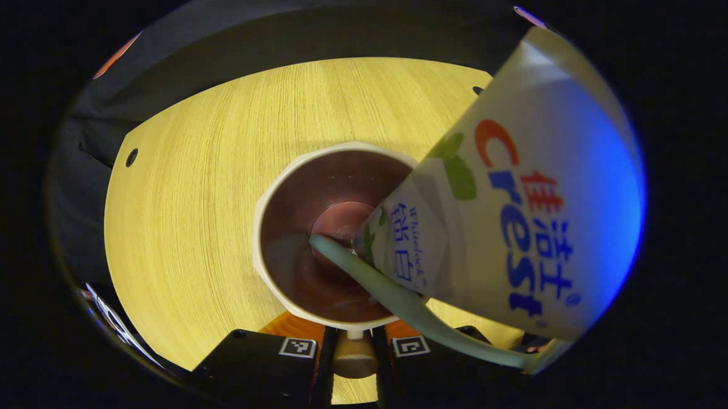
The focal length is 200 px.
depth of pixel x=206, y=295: 7.9 inches
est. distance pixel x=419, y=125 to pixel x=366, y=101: 3.8 inches
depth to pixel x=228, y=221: 8.9 inches
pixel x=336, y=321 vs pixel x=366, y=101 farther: pixel x=366, y=101
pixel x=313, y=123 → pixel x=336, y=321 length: 11.1 inches
